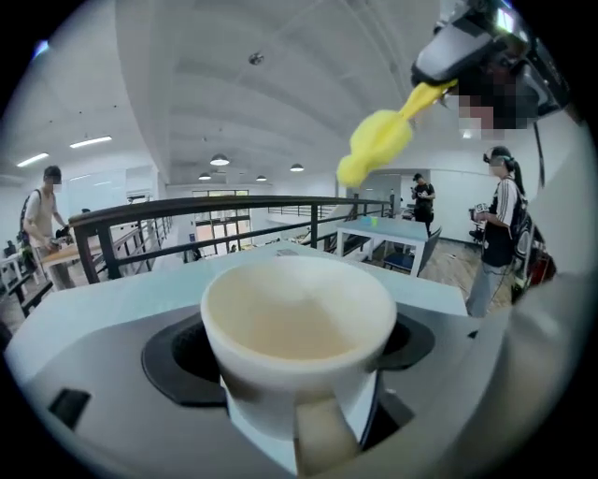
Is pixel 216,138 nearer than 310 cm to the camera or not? nope
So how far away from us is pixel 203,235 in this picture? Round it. approximately 578 cm
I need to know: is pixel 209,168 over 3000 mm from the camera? yep
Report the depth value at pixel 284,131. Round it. approximately 410 cm
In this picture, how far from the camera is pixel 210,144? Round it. approximately 408 cm
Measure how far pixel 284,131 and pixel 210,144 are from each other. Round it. approximately 269 cm
